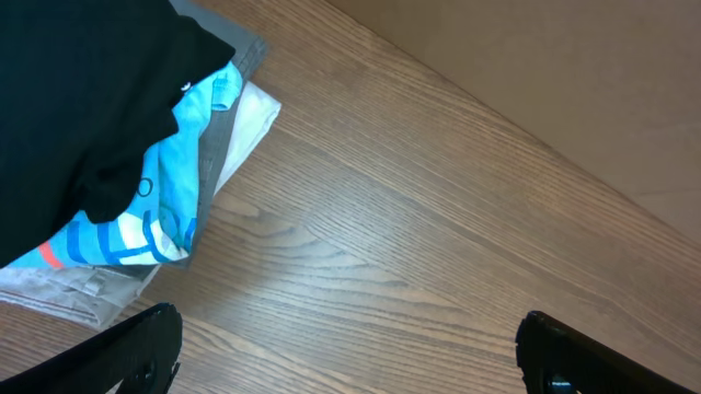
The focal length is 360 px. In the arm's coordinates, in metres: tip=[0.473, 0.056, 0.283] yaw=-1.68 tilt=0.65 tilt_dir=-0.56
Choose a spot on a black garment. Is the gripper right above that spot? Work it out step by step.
Black garment: pixel (101, 56)
Where the gripper would land: (262, 262)
Gap right in the picture ≈ -0.114 m
Gap up in the picture ≈ 0.135 m
Picture right, in the arm's axes = (cos(yaw), sin(yaw)) = (cos(-1.68), sin(-1.68)) = (-0.109, -0.994)
Picture up, in the arm's axes = (-sin(yaw), cos(yaw)) = (0.994, -0.109)
Move = gap right × picture right + gap up × picture up = -0.114 × (-0.109, -0.994) + 0.135 × (0.994, -0.109) = (0.147, 0.099) m
Goal = tip + move = (0.473, 0.056) + (0.147, 0.099) = (0.620, 0.155) m
Length of the move = √(0.147² + 0.099²) = 0.177 m
Lined up (within 0.02 m)? 0.177 ≥ 0.02, so no
